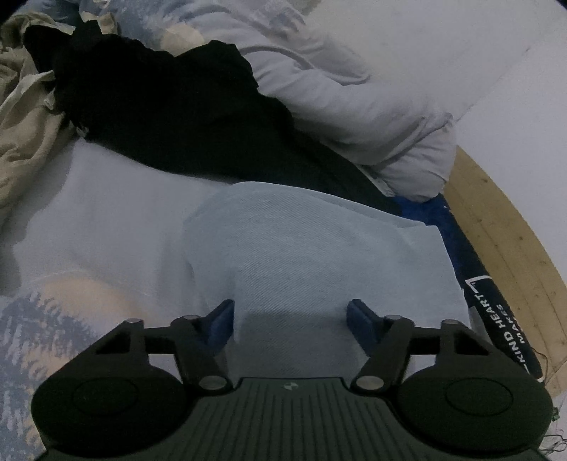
Between the point at column 121, row 221 and the point at column 237, row 84, what's the distance in m?
Answer: 0.295
Between the point at column 217, row 336 and the point at column 411, row 74, what's the distance in m?
Answer: 1.373
Between the point at column 209, row 370 and the point at column 140, row 139, what's the distance in m?
Answer: 0.234
What's the depth to the point at column 411, row 74 in m?
Answer: 0.976
Depth of the point at column 237, row 84 from the viewer in m?
Answer: 0.347
Compare the depth of the point at column 217, row 336 and the point at column 140, row 139; which is closer to the camera?
Answer: point at column 217, row 336
